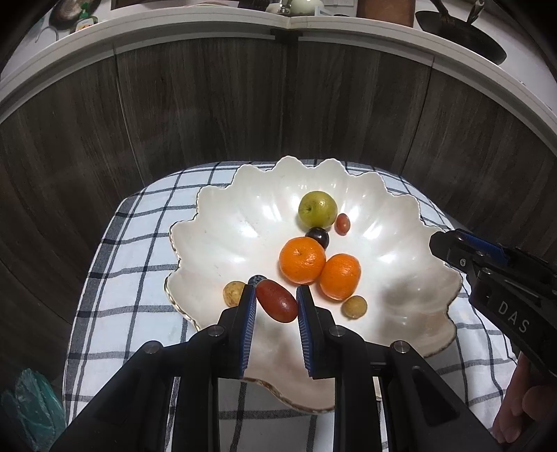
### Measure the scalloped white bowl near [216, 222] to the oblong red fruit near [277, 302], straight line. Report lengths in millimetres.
About 146 mm.

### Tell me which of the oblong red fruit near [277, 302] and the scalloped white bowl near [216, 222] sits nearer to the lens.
The oblong red fruit.

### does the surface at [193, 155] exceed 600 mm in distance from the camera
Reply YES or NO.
NO.

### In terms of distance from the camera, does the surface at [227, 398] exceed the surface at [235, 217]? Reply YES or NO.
NO.

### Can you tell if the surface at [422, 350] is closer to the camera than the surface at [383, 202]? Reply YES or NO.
YES.

